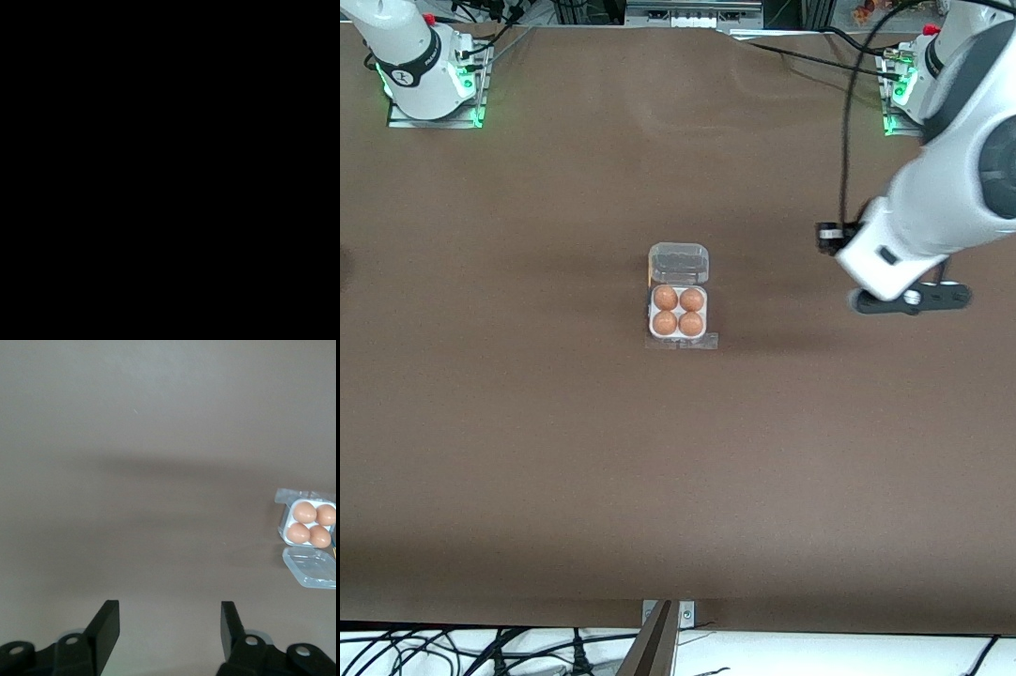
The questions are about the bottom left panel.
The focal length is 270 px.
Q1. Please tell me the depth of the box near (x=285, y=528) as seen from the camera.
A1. approximately 53.0 cm

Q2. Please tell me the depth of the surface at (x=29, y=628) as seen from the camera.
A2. approximately 61.5 cm

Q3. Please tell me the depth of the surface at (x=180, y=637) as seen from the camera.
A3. approximately 65.0 cm

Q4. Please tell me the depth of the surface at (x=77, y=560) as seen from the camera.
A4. approximately 56.0 cm

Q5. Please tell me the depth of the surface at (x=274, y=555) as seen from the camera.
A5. approximately 58.1 cm

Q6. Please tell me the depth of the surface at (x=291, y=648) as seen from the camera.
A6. approximately 10.1 cm

